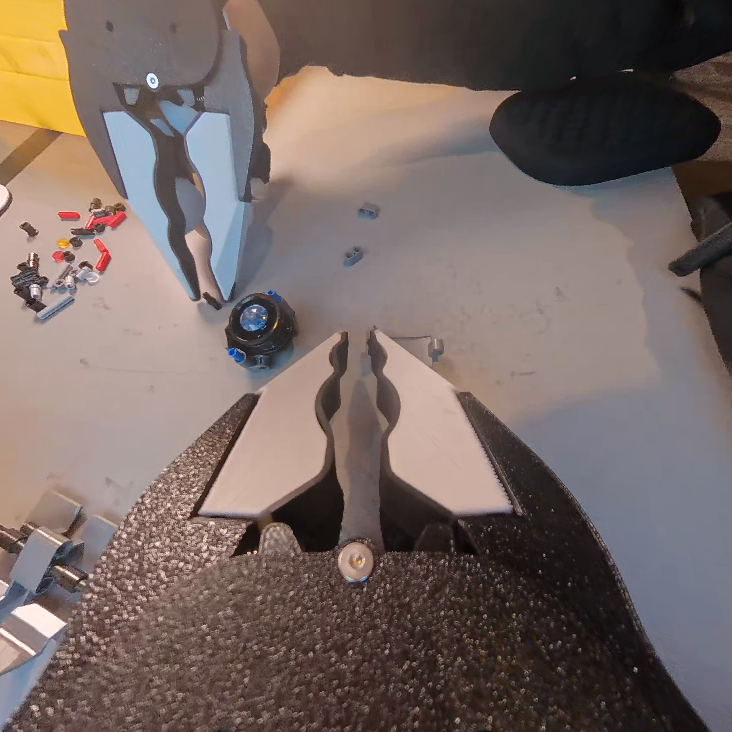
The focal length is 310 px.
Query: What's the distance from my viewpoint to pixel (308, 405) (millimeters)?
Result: 92 millimeters, roughly.
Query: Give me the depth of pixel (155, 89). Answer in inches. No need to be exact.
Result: About 6 inches from the camera.
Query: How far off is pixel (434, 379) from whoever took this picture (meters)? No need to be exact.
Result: I'd say 0.10 meters.
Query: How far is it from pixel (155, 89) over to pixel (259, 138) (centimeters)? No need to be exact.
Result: approx 5 centimeters
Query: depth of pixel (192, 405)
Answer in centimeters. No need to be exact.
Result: The depth is 18 centimeters.
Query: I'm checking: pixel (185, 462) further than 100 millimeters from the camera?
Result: no
